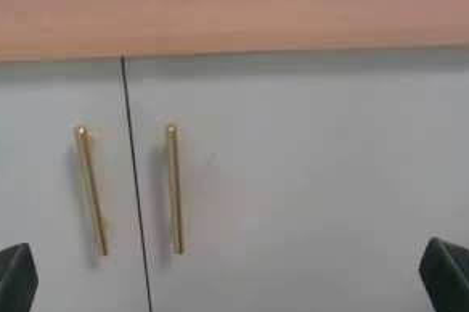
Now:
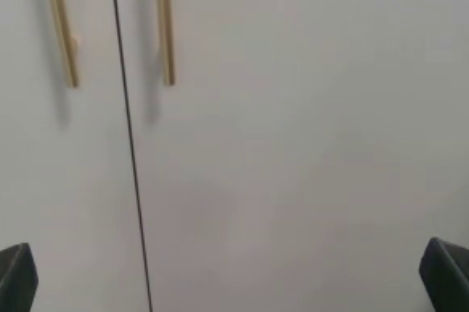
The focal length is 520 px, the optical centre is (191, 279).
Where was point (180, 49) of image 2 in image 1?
[188, 225]
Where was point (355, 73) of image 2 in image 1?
[326, 238]
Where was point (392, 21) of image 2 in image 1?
[354, 206]
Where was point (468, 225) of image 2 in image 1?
out of view
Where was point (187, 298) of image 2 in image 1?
out of view
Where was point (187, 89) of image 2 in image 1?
[193, 254]
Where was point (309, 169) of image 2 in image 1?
[291, 299]
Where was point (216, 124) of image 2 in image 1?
[215, 271]
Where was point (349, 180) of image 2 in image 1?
[324, 306]
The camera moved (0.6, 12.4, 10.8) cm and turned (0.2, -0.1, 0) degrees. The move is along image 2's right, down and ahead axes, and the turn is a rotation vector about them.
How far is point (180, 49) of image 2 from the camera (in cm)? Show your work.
Same point in image 1: (188, 225)
Lens distortion: small
Corrected for the turn = (188, 225) rotated by (-0.2, 0.1, 0) degrees = (189, 227)
Parallax in y = 227 - 49 = 178 px
Pixels from centre = 227 - 279 = -52 px
Depth = (focal length · move down - pixels from centre · move ahead) / parallax = (520 · 12.4 - (-52) · 10.8) / 178 = (6448 - (-561.6)) / 178 = 7009.6 / 178 = 39.4 cm
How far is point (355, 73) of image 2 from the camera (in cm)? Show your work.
Same point in image 1: (326, 238)
Lens distortion: small
Corrected for the turn = (326, 238) rotated by (-0.2, 0.1, 0) degrees = (327, 240)
Parallax in y = 240 - 73 = 167 px
Pixels from centre = 240 - 279 = -39 px
Depth = (focal length · move down - pixels from centre · move ahead) / parallax = (520 · 12.4 - (-39) · 10.8) / 167 = (6448 - (-421.2)) / 167 = 6869.2 / 167 = 41.1 cm
